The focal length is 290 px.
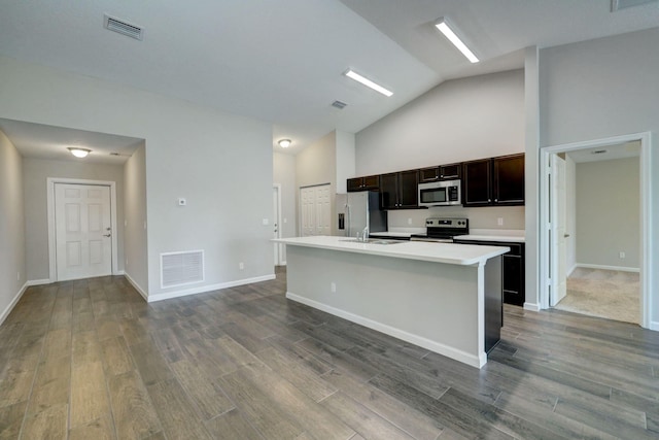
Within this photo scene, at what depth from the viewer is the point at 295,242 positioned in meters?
3.99

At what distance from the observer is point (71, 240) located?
601 cm

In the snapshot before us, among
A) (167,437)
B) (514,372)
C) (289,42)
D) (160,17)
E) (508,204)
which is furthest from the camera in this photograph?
(508,204)

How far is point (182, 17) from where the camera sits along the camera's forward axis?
121 inches

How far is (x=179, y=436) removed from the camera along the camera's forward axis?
67.5 inches

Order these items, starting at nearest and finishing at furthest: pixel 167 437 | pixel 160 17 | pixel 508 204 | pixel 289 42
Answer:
pixel 167 437, pixel 160 17, pixel 289 42, pixel 508 204

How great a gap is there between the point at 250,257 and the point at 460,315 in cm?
395

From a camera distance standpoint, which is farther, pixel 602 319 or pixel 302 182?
pixel 302 182

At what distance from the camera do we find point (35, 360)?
8.73ft

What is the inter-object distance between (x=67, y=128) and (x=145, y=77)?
1158mm

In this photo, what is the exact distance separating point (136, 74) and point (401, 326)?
4.52 metres

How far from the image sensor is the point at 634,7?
9.45 ft

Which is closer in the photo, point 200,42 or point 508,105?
point 200,42

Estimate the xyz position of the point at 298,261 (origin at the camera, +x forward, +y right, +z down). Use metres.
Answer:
(4.32, -0.46, 0.61)

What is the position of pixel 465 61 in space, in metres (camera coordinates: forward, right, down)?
(4.39, 2.05, -2.38)

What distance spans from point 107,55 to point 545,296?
20.4ft

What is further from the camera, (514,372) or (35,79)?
(35,79)

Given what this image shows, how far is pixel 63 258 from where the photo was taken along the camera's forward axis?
5918 millimetres

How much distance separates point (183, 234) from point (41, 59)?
8.70 ft

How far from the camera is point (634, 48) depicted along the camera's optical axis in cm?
323

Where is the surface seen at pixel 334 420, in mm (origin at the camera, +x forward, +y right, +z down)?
(1822, 29, 1252)

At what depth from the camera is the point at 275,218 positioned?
7.42 meters

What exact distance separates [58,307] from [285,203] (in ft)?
15.4
